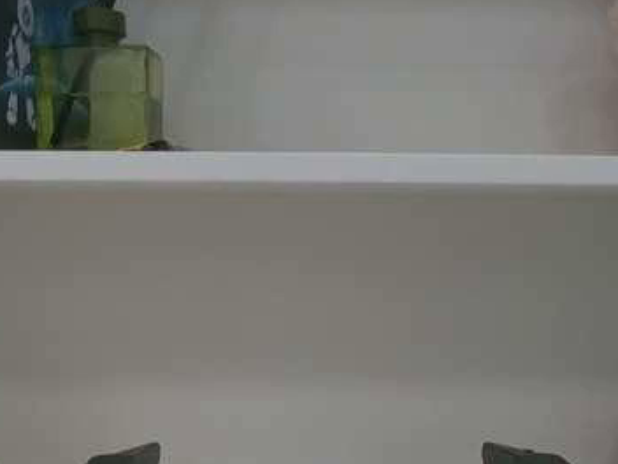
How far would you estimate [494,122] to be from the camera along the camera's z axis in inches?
26.68

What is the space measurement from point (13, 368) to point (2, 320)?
4.8 cm

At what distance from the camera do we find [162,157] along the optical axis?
42.6 centimetres

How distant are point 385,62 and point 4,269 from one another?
415 mm

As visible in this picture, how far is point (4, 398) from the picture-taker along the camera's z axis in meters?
0.660

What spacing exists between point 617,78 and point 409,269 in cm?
26.7

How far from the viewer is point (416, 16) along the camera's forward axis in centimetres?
67.1

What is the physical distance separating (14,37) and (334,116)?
291mm

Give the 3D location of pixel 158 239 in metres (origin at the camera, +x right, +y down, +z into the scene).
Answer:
(-0.145, 0.008, 0.664)

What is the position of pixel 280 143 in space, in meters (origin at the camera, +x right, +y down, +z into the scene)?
(-0.028, -0.083, 0.668)

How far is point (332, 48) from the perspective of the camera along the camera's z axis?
2.191 ft

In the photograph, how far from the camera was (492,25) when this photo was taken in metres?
0.675

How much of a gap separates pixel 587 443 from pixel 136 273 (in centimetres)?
48.3

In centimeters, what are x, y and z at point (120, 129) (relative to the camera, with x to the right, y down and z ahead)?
(-14.5, -7.8, 53.5)

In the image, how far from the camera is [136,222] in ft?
2.175

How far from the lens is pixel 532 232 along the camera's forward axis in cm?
68.3

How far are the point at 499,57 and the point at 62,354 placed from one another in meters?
0.508

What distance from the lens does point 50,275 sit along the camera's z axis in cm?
66.0

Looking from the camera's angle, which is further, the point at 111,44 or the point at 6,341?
the point at 6,341

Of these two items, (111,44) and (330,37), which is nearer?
(111,44)
